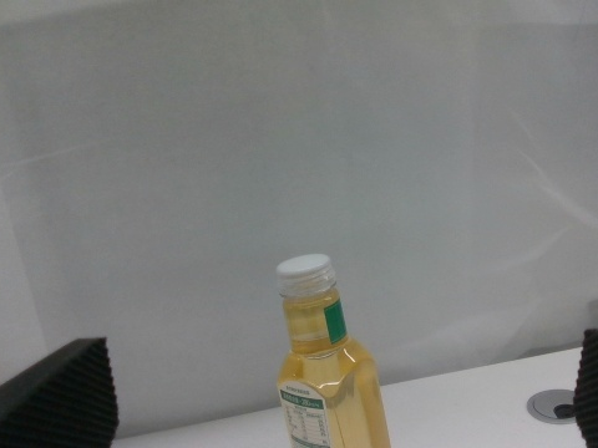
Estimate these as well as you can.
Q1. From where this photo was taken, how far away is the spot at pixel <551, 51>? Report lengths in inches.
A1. That's 22.0 inches.

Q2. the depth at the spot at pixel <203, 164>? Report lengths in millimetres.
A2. About 565 millimetres.

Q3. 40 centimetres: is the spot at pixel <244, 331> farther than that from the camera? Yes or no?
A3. yes

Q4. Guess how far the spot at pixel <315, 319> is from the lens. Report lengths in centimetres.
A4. That's 36.6 centimetres.

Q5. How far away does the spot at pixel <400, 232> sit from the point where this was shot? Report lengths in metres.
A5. 0.592 metres.

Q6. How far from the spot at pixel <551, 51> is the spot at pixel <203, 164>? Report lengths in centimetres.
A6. 36.8 centimetres

